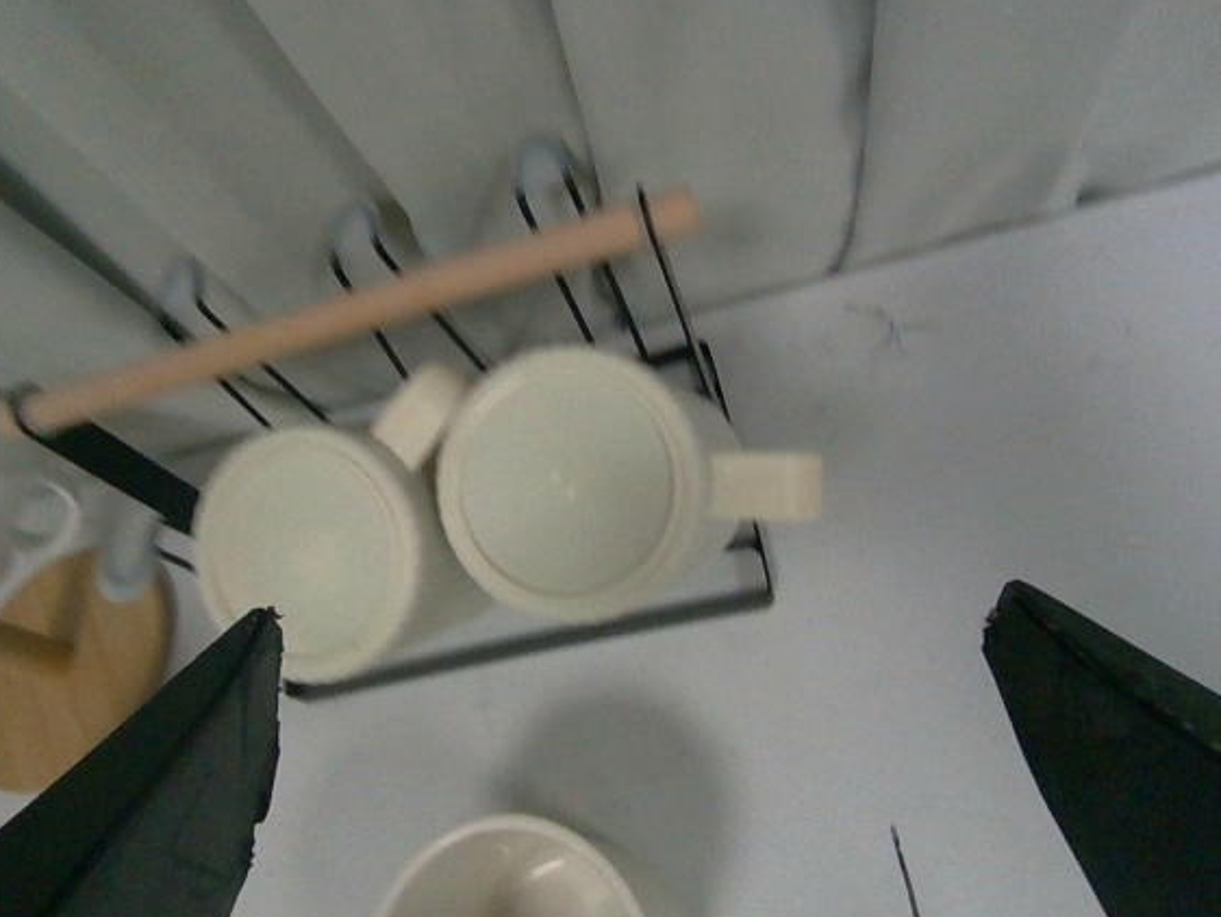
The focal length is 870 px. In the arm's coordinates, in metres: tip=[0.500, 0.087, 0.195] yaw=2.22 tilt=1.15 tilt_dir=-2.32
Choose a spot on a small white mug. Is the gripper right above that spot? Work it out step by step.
Small white mug: pixel (596, 483)
Where the gripper would land: (803, 874)
Gap right in the picture ~ -0.026 m
Gap up in the picture ~ 0.074 m
Picture right, in the arm's axes = (cos(yaw), sin(yaw)) = (cos(2.22), sin(2.22)) = (-0.605, 0.797)
Picture up, in the arm's axes = (-sin(yaw), cos(yaw)) = (-0.797, -0.605)
Move = gap right * picture right + gap up * picture up = -0.026 * (-0.605, 0.797) + 0.074 * (-0.797, -0.605) = (-0.043, -0.065) m
New position = tip + move = (0.500, 0.087) + (-0.043, -0.065) = (0.457, 0.022) m
Length of the move = sqrt((-0.043)**2 + (-0.065)**2) = 0.078 m
Lined up (within 0.02 m)? 0.078 >= 0.02, so no
